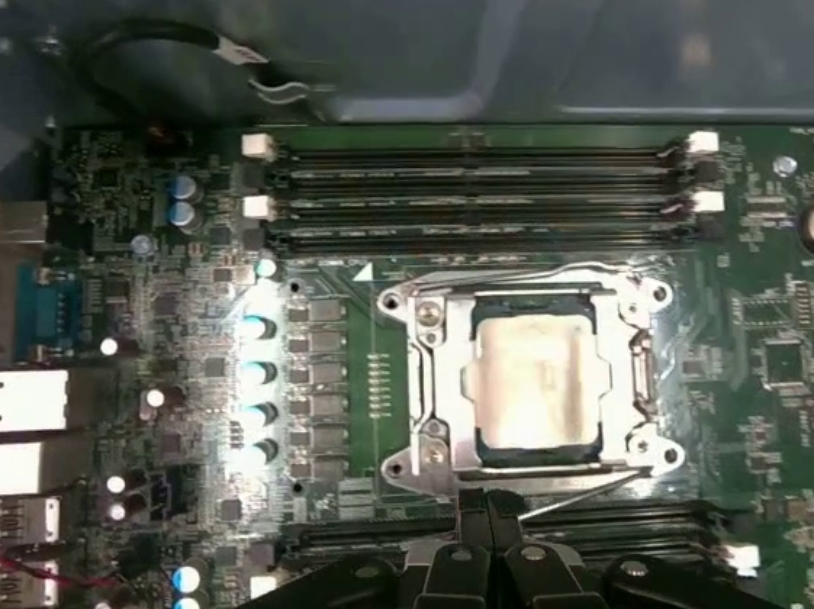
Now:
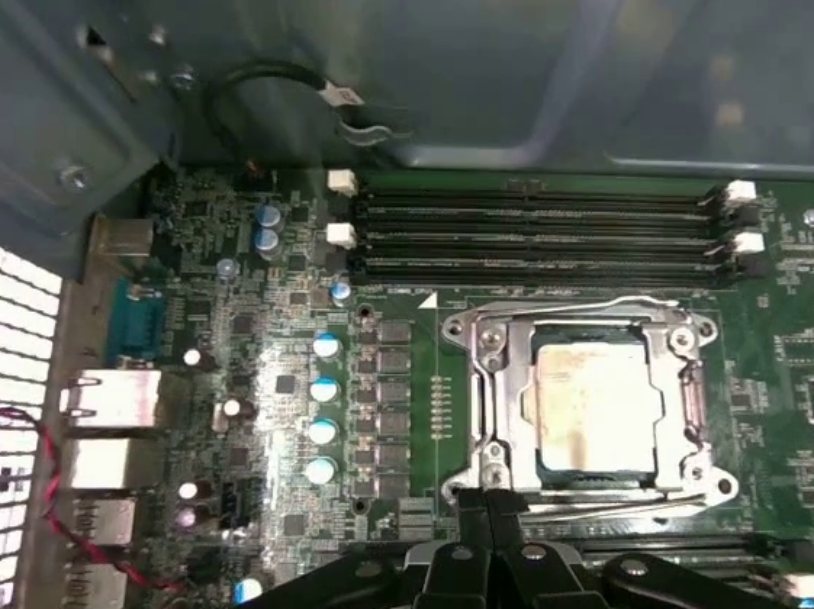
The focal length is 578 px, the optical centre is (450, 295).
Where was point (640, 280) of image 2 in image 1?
[591, 243]
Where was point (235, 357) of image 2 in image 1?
[160, 340]
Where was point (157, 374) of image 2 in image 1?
[64, 374]
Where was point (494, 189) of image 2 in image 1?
[432, 145]
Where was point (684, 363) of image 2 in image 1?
[634, 332]
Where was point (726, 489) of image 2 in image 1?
[672, 458]
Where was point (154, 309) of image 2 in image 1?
[67, 294]
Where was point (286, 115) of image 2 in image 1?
[184, 75]
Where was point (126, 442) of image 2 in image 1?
[39, 446]
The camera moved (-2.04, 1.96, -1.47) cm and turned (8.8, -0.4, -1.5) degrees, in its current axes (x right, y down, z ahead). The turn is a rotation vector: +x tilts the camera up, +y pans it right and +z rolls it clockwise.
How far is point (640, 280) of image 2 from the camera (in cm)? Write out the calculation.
In image 1: (591, 243)
Lens distortion: small
Without the rotation = (591, 243) rotated by (-8.8, 0.4, 1.5) degrees = (595, 336)
Parallax in y = 336 - 280 = 56 px
Pixels from centre = 336 - 295 = 41 px
Depth = (focal length * move down - pixels from centre * move ahead) / parallax = (578 * 1.96 - 41 * (-1.47)) / 56 = (1132.88 - (-60.27)) / 56 = 1193.15 / 56 = 21.3 cm
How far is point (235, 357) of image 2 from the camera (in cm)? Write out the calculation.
In image 1: (160, 340)
Lens distortion: small
Without the rotation = (160, 340) rotated by (-8.8, 0.4, 1.5) degrees = (156, 423)
Parallax in x = 156 - 235 = -79 px
Pixels from centre = 156 - 450 = -294 px
Depth = (focal length * move right - pixels from centre * move ahead) / parallax = (578 * (-2.04) - (-294) * (-1.47)) / (-79) = (-1179.12 - 432.18) / (-79) = -1611.3 / (-79) = 20.4 cm
